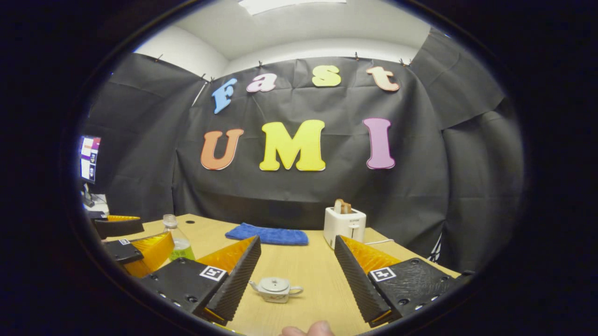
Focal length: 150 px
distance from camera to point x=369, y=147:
27.8 in
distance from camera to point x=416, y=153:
25.3 in
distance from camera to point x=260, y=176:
31.2 in
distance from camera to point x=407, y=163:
25.7 in
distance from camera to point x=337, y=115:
31.2 in
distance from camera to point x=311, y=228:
28.2 in
